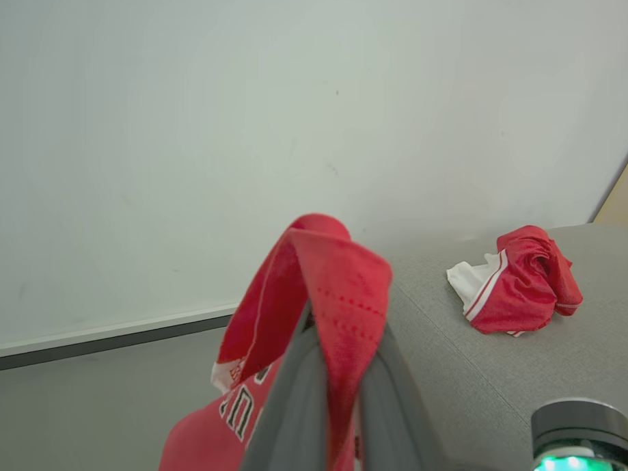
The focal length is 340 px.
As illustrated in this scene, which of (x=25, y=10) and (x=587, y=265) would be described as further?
(x=587, y=265)

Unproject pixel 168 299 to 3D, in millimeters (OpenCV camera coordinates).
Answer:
(-344, 151, 797)

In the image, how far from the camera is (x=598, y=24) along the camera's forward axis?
2.888ft

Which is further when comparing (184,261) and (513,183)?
(513,183)

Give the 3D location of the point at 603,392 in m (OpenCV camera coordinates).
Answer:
(0.395, 0.214, 0.405)

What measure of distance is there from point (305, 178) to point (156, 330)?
519 mm

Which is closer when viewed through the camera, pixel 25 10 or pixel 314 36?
pixel 25 10

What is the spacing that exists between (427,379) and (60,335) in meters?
0.765

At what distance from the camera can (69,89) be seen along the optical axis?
54.0cm

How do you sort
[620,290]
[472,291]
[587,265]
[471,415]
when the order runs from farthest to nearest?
[587,265], [620,290], [472,291], [471,415]

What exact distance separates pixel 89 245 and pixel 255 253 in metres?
0.338

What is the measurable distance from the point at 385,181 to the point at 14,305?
0.861 m

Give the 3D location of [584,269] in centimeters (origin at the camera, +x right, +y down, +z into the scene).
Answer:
(58.3, 7.2, 66.4)

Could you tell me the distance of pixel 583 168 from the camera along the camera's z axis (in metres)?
1.230

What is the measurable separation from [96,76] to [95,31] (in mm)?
65

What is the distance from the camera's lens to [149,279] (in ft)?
2.468

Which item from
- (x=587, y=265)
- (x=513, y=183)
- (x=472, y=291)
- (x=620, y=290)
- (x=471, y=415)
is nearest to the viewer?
(x=471, y=415)

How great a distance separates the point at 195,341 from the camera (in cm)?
84.8

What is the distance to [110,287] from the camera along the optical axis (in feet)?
2.379

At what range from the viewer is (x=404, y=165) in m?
0.878

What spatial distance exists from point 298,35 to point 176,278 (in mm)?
573

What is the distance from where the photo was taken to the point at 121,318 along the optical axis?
0.771 meters

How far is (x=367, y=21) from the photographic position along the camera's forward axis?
663 millimetres
